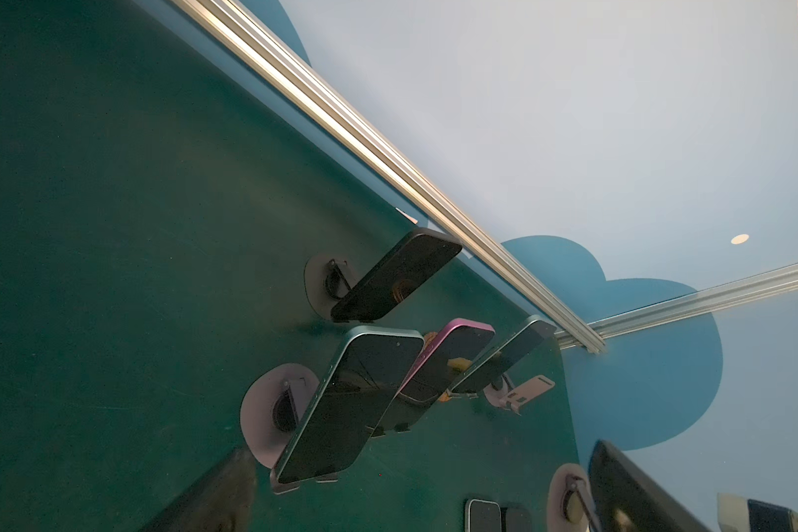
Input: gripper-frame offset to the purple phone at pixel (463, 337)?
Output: You'd move 3.9 cm right, 9.2 cm down and 17.1 cm forward.
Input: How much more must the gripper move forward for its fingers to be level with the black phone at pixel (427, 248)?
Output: The black phone at pixel (427, 248): 21.4 cm.
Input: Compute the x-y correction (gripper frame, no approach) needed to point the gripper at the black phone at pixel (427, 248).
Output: The sideways and vertical offset from the gripper's axis to the black phone at pixel (427, 248) is 0.8 cm right and 3.3 cm down.
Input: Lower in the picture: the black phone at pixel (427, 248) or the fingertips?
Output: The fingertips are lower in the picture.
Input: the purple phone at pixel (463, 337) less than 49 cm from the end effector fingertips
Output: Yep.
